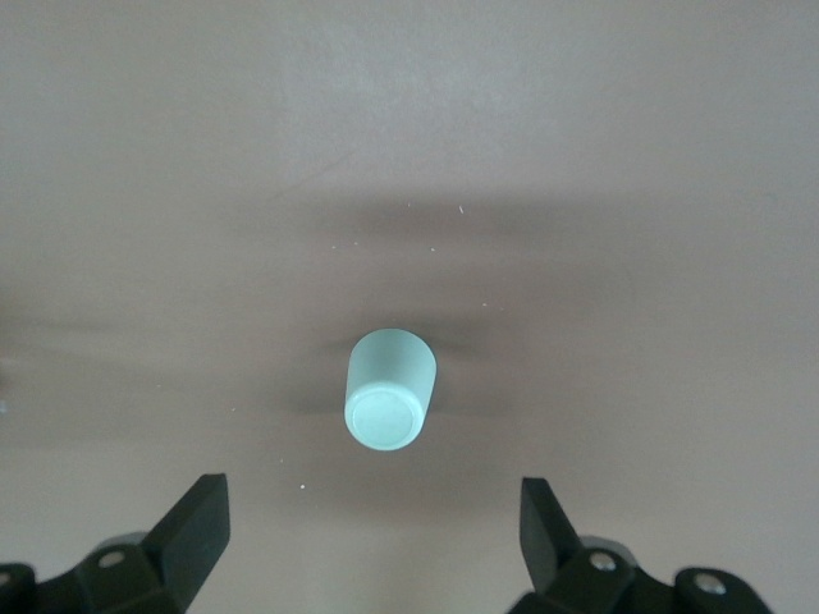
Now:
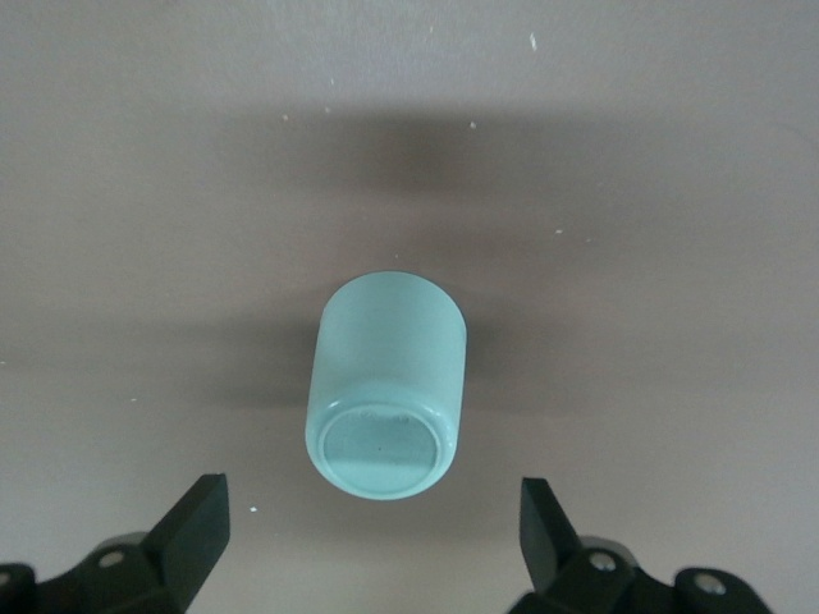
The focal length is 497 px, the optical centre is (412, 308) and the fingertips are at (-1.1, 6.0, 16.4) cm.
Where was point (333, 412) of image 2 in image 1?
[358, 399]
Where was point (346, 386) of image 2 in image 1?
[364, 385]
